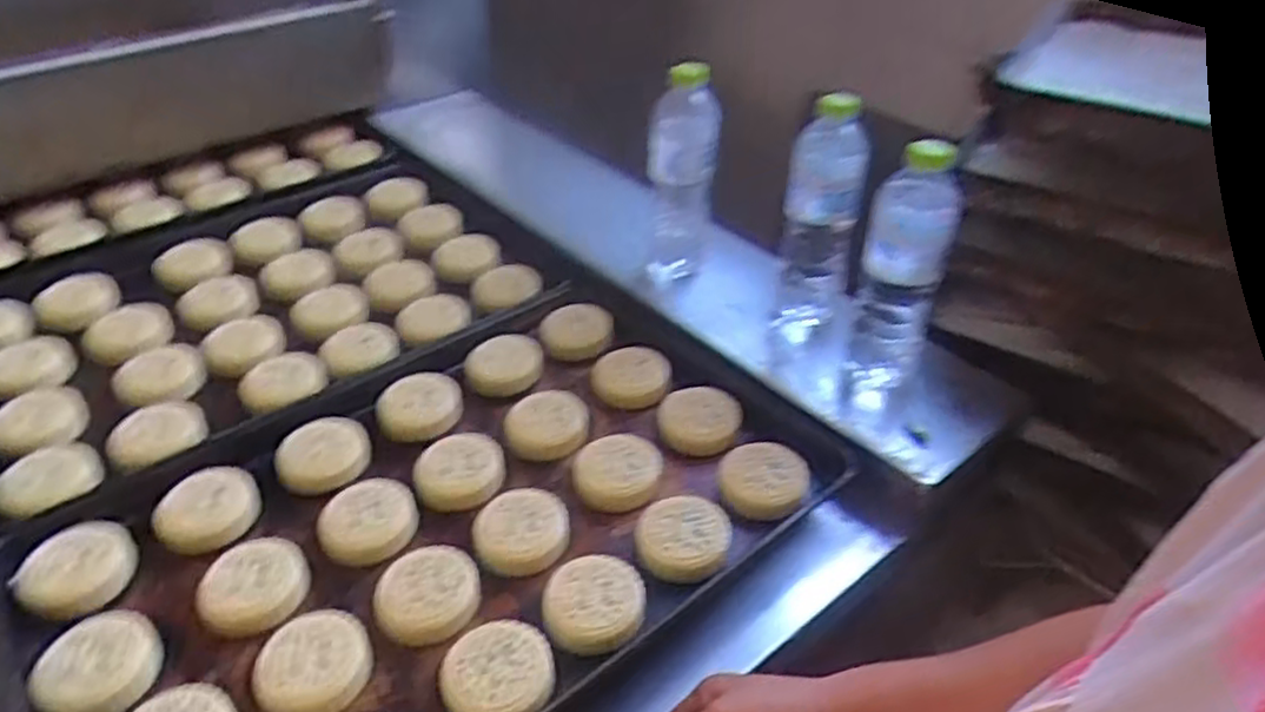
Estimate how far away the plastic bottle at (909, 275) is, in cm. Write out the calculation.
Opposite edges: (938, 139), (859, 409)
True size ≈ 24.9 cm
Apparent size = √((938 − 859)² + (409 − 139)²) = 281 px
Focal length ≈ 810 px
Distance = focal length × true size / apparent size = 810 × 24.9 / 281 = 71.8 cm
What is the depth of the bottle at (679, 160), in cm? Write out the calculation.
Opposite edges: (692, 61), (669, 285)
True size ≈ 24.7 cm
Apparent size = √((692 − 669)² + (285 − 61)²) = 225 px
Distance = focal length × true size / apparent size = 810 × 24.7 / 225 = 88.9 cm
